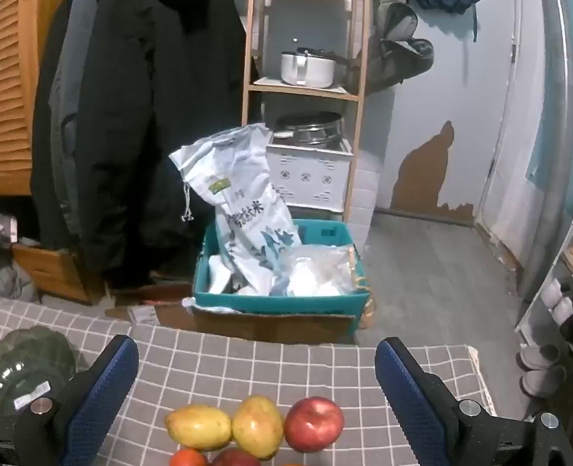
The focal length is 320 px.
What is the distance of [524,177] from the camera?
1.337 meters

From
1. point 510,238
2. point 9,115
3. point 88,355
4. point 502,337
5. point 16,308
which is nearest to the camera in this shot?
point 88,355

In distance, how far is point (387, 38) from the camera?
28.00 inches

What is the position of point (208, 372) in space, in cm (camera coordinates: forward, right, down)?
(42.3, -11.2, 20.3)

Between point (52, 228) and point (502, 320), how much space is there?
160.4 centimetres

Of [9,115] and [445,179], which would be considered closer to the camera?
[9,115]

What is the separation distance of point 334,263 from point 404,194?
48.73 inches

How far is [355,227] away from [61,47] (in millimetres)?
1179

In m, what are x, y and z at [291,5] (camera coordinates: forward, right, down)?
(0.852, 0.034, -0.743)

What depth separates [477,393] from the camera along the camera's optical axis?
388 millimetres

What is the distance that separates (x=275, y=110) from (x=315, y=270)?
61.2 cm

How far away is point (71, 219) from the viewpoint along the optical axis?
0.653 metres

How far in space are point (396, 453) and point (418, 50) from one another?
0.850 meters

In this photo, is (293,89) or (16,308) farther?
(293,89)

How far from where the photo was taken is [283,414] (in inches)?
15.16

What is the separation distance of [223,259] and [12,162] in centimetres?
71.1

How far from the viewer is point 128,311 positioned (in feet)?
2.523

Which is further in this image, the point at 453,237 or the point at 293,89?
the point at 453,237

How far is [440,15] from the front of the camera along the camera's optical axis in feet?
3.843

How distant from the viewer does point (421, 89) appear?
1.391 m

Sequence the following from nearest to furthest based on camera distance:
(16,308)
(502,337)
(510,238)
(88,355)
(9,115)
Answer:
(88,355)
(16,308)
(9,115)
(502,337)
(510,238)

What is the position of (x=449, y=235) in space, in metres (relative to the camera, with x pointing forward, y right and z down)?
(1.635, 0.918, -0.001)

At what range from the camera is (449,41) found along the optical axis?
4.059ft
